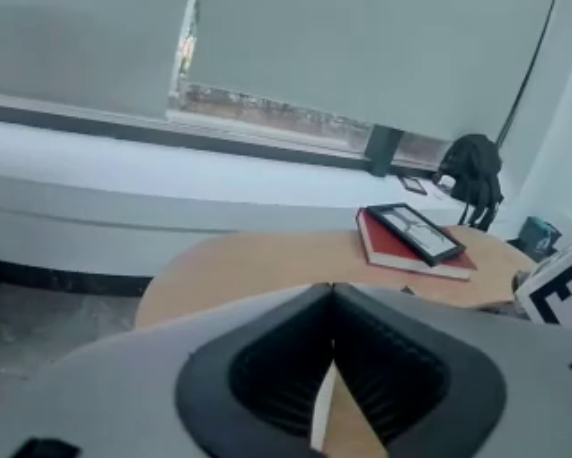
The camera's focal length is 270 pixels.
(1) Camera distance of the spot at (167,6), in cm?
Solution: ~49.2 cm
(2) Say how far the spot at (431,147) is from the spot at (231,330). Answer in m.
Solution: ~1.476 m
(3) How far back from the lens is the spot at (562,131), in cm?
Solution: ~105.2 cm
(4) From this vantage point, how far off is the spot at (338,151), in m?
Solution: ~1.066 m
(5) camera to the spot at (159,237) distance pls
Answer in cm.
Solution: ~68.5 cm
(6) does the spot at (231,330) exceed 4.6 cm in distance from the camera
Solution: yes
